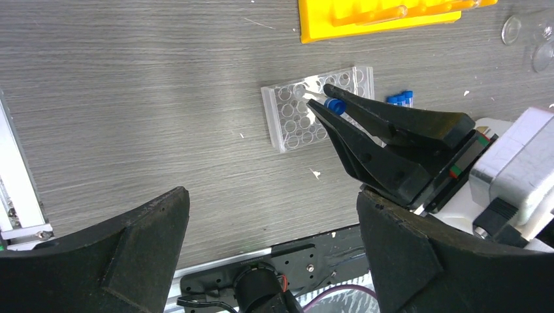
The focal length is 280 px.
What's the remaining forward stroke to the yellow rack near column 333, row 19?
24.9 centimeters
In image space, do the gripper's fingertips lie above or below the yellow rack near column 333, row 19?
below
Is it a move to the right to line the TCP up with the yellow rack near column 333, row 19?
yep
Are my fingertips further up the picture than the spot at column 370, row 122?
nope
